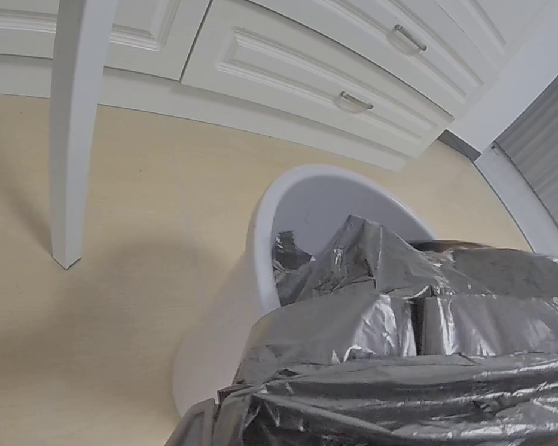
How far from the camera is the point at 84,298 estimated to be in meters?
0.294

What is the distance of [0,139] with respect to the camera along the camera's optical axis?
1.135ft

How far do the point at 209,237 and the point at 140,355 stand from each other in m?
0.206

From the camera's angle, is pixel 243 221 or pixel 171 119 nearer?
pixel 243 221

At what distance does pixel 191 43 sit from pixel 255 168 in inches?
10.43

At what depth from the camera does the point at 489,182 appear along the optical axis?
7.425ft

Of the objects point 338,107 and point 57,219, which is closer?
point 57,219

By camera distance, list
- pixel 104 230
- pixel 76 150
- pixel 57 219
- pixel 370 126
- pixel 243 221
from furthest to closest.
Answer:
pixel 370 126
pixel 243 221
pixel 104 230
pixel 57 219
pixel 76 150

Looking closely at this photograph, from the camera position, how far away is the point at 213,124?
652 mm

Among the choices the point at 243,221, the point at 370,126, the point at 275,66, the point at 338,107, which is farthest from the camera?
the point at 370,126

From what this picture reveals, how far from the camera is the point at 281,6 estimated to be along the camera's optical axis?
471 millimetres

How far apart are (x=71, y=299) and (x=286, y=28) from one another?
21.60 inches

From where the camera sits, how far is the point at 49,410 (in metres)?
0.207

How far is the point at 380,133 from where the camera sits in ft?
2.788

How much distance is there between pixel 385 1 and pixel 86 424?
779 millimetres

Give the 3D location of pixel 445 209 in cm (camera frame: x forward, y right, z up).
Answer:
(114.8, 63.8, 5.8)

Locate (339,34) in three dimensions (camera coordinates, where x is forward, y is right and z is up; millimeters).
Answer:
(551, 125, 357)

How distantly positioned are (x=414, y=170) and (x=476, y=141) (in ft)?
4.431

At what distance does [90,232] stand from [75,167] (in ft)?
0.553

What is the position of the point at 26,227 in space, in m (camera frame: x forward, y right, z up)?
(0.299, -0.304, 0.000)

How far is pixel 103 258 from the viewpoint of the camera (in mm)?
338

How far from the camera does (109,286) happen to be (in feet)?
1.053

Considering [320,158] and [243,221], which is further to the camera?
[320,158]
